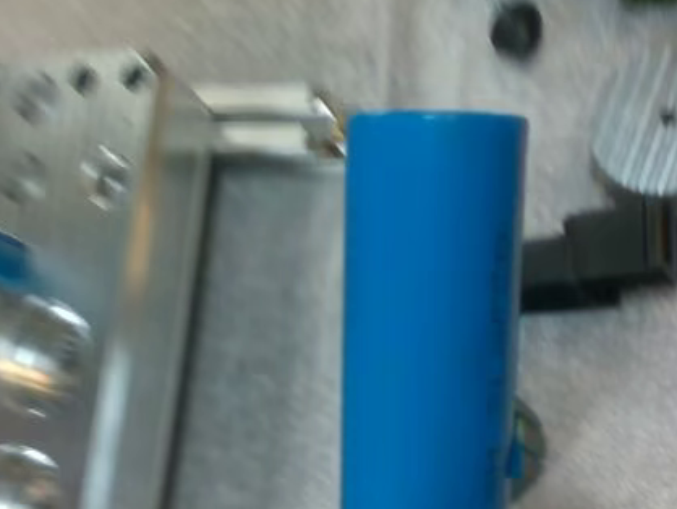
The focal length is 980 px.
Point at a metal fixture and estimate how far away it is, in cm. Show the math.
Pixel: (674, 120)
Endpoints: (672, 47), (672, 198)
Apparent size = 198 − 47 = 151 px
Actual size ≈ 5.0 cm
Depth = focal length × actual size ÷ apparent size = 980 × 5.0 ÷ 151 = 32.5 cm
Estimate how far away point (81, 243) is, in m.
0.335
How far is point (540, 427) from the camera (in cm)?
32.5
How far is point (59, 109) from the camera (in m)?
0.347
